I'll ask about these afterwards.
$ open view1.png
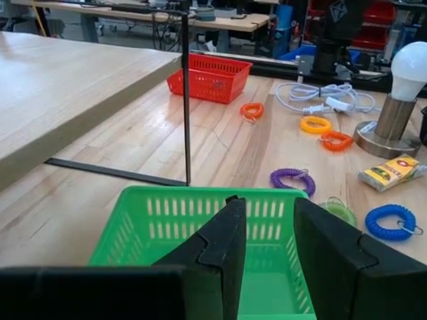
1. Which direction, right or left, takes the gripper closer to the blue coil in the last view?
right
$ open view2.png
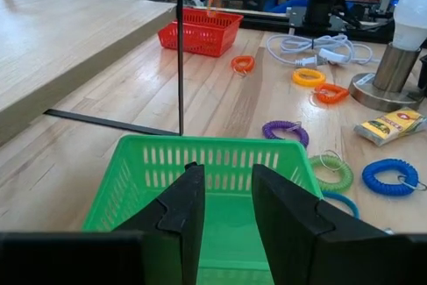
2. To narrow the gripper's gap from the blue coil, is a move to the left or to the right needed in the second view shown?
right
